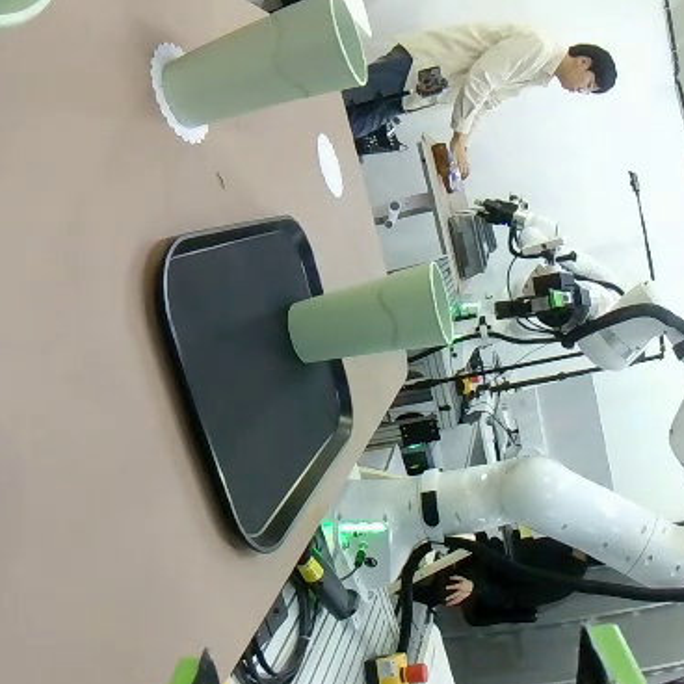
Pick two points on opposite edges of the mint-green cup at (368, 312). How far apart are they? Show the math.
Real span ≈ 6.9 cm
Edge pixels: (364, 284), (374, 352)
Span in pixels = √((374 − 364)² + (352 − 284)²) = 69 px
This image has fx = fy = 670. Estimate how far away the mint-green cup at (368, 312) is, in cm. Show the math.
Distance from the camera = focal length × real span / span in pixels = 670 × 6.9 / 69 = 67.0 cm
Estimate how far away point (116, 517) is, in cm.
37.5
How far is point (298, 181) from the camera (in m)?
0.788
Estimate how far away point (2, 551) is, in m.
0.281
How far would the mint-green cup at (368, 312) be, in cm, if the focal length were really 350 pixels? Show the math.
Distance from the camera = focal length × real span / span in pixels = 350 × 6.9 / 69 = 35.0 cm
